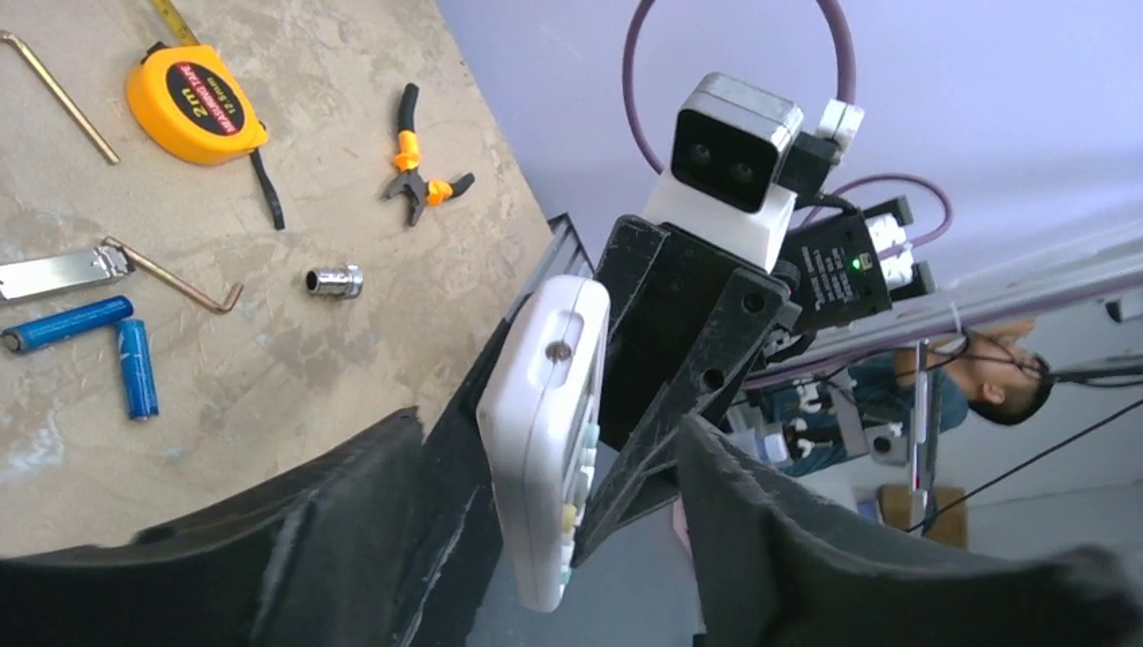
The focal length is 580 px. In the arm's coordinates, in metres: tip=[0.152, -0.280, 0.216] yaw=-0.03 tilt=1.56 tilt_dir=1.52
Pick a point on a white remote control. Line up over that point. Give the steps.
White remote control: at (537, 410)
Spot straight below the gripper: (117, 556)
Gap right in the image ≈ -0.032 m (as if seen from straight overhead; perspective puts the point's pixel right of the landing spot)
Gap up in the image ≈ -0.019 m (as if seen from straight overhead; perspective puts the point's pixel above the landing spot)
Image right, in the arm's axes = (cos(yaw), sin(yaw)) = (cos(-0.03), sin(-0.03)) = (1.000, -0.030)
Image up, in the arm's axes = (-sin(yaw), cos(yaw)) = (0.030, 1.000)
Move = gap right · image right + gap up · image up = -0.032 · (1.000, -0.030) + (-0.019) · (0.030, 1.000) = (-0.033, -0.018) m
Goal = tip + move = (0.152, -0.280) + (-0.033, -0.018) = (0.119, -0.298) m
Distance to move = √((-0.033)² + (-0.018)²) = 0.038 m
Lined up already (within 0.02 m)? 0.038 ≥ 0.02, so no
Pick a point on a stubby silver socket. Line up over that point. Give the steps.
Stubby silver socket: at (330, 282)
Spot straight below the gripper: (117, 556)
Gap right in the image ≈ 0.032 m
Gap up in the image ≈ 0.170 m
Image right, in the arm's axes = (cos(yaw), sin(yaw)) = (cos(-0.03), sin(-0.03)) = (1.000, -0.030)
Image up, in the arm's axes = (-sin(yaw), cos(yaw)) = (0.030, 1.000)
Move = gap right · image right + gap up · image up = 0.032 · (1.000, -0.030) + 0.170 · (0.030, 1.000) = (0.037, 0.169) m
Goal = tip + move = (0.152, -0.280) + (0.037, 0.169) = (0.189, -0.111) m
Distance to move = √(0.037² + 0.169²) = 0.173 m
Lined up already (within 0.02 m)? 0.173 ≥ 0.02, so no
